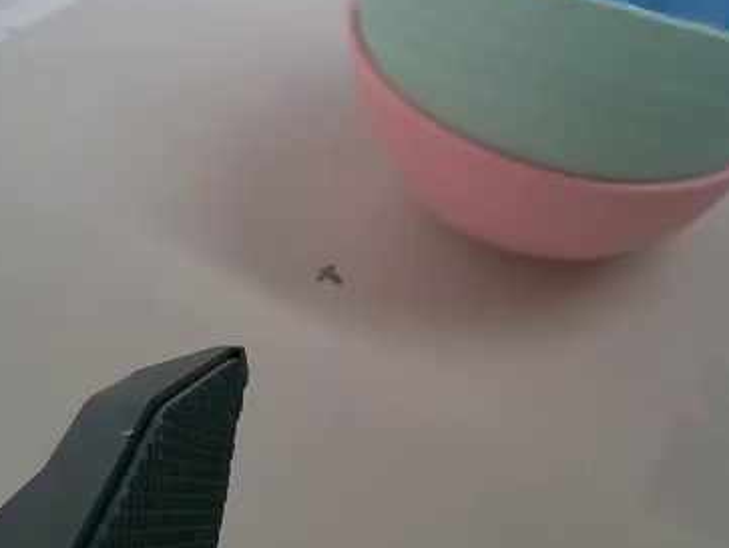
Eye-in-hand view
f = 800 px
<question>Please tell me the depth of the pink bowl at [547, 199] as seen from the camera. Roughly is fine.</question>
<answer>21 centimeters.</answer>
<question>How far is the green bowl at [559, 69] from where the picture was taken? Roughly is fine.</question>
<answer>18 centimeters.</answer>
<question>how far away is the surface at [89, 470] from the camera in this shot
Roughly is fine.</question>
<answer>7 centimeters.</answer>
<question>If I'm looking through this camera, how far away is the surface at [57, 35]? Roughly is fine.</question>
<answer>35 centimeters.</answer>
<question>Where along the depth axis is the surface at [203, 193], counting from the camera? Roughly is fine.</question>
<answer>28 centimeters.</answer>
